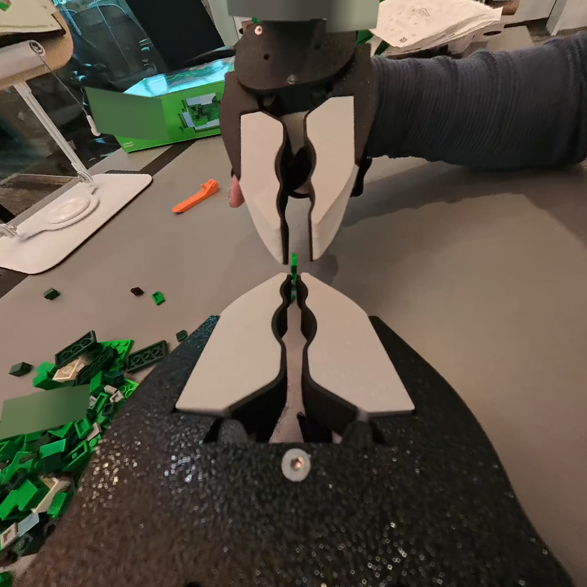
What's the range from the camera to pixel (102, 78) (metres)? I'd estimate 2.543 metres.
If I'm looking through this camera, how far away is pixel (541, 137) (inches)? The camera is 9.0 inches from pixel (541, 137).
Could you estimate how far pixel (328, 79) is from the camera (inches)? I'd say 5.5 inches.
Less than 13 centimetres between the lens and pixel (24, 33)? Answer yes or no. no
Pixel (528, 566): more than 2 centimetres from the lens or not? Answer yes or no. yes
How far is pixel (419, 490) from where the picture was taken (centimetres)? 4.6 centimetres or so.
